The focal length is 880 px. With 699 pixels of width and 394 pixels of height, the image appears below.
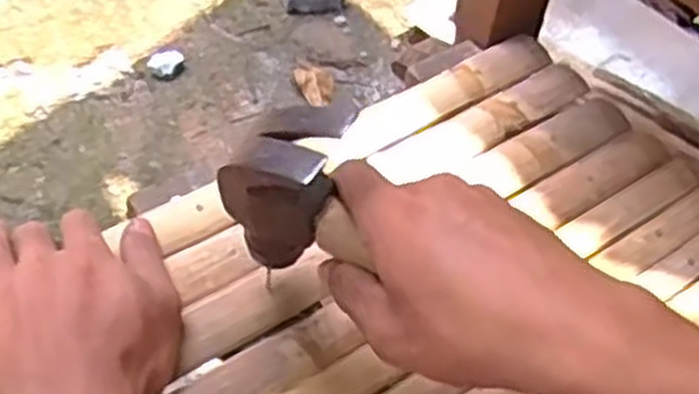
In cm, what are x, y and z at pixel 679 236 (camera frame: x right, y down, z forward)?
(19.0, 2.3, 51.8)

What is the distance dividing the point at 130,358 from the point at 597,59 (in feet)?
3.226

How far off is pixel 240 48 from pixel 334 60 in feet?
0.458

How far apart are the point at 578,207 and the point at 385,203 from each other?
22.3 centimetres

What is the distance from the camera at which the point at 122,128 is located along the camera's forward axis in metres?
1.153

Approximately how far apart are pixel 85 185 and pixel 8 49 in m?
0.296

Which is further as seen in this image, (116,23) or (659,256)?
(116,23)

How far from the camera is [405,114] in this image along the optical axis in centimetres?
56.6

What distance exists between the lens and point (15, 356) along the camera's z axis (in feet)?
1.262

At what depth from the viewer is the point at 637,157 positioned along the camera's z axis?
1.817ft

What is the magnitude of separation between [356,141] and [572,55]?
77.2cm

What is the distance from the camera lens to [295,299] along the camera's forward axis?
461mm

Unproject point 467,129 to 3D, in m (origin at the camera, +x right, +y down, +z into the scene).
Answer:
(0.073, -0.042, 0.554)

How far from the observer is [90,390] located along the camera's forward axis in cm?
35.5

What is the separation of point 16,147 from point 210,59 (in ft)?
0.991

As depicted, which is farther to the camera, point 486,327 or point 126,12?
point 126,12

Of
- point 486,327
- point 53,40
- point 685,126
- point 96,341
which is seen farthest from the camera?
point 53,40

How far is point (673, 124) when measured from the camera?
3.696 feet

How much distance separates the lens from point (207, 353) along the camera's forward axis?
1.456ft

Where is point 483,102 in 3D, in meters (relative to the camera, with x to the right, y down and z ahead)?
(0.085, -0.060, 0.566)

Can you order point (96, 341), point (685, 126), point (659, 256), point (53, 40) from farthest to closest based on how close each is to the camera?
1. point (53, 40)
2. point (685, 126)
3. point (659, 256)
4. point (96, 341)

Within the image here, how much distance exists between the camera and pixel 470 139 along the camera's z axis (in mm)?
550

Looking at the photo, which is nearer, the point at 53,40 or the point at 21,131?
the point at 21,131
